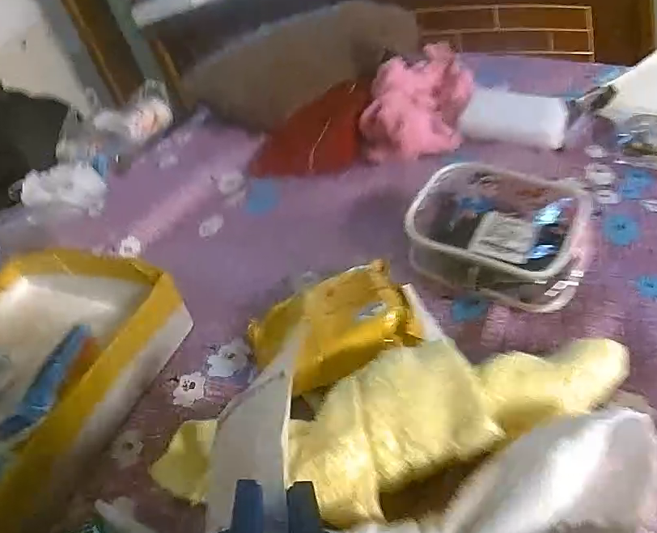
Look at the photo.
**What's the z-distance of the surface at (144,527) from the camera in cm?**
18.5

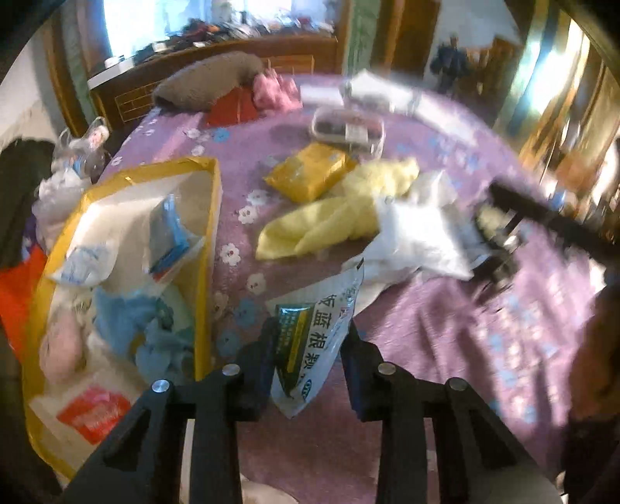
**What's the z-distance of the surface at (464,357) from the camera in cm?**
16.1

